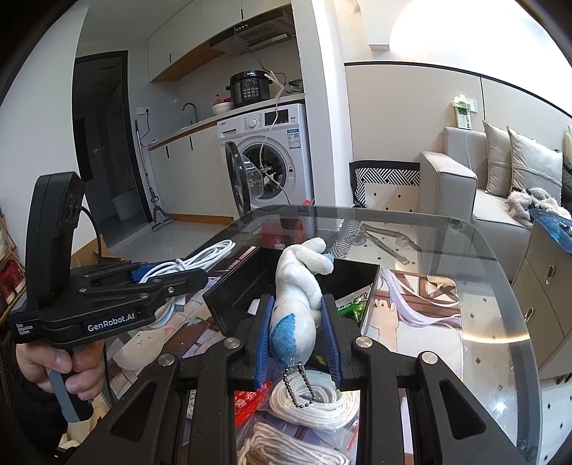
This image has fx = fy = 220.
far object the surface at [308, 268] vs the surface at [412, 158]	surface at [412, 158]
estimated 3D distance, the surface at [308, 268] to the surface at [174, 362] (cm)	10
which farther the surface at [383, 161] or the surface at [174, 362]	surface at [383, 161]
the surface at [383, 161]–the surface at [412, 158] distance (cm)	22
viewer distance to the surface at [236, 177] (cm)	134
